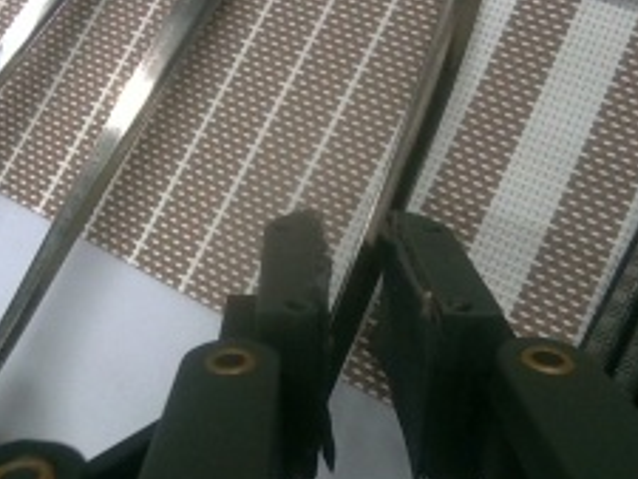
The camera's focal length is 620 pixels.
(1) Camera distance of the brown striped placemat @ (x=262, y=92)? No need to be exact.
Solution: 13 cm
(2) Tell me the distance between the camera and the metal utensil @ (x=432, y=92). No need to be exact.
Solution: 12 cm
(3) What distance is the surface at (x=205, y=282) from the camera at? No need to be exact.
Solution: 12 cm
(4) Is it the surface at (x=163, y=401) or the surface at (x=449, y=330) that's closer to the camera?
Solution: The surface at (x=449, y=330)
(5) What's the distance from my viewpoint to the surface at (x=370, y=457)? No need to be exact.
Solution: 11 cm
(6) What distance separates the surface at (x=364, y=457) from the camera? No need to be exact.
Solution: 11 cm
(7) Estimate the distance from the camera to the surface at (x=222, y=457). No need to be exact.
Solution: 6 cm
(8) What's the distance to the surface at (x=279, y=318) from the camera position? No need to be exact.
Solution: 8 cm
